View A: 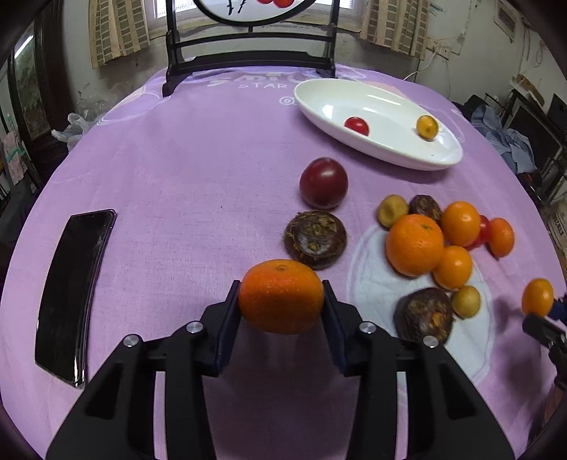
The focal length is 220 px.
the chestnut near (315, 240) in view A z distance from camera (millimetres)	136
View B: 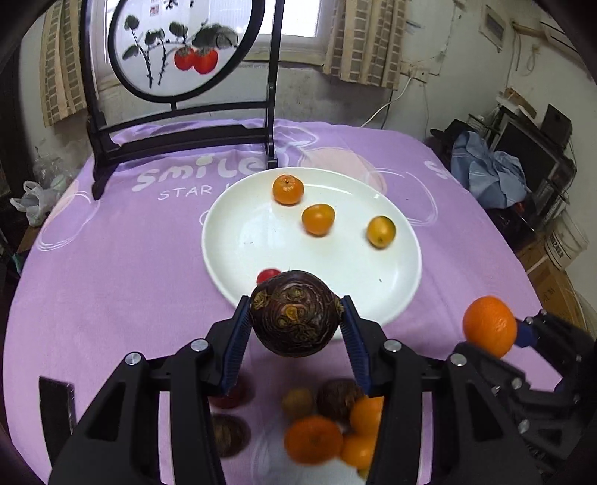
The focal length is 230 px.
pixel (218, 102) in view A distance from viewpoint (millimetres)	281
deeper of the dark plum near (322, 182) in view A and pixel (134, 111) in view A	pixel (134, 111) in view A
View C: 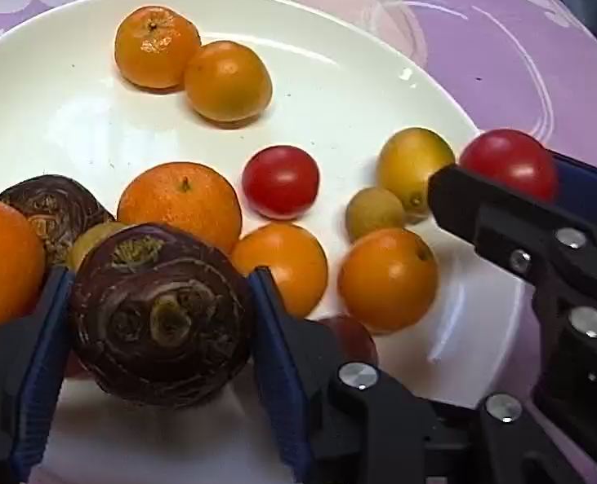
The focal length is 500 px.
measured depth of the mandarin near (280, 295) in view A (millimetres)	95
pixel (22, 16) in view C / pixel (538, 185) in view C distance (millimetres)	271
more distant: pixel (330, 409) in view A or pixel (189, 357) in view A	pixel (330, 409) in view A
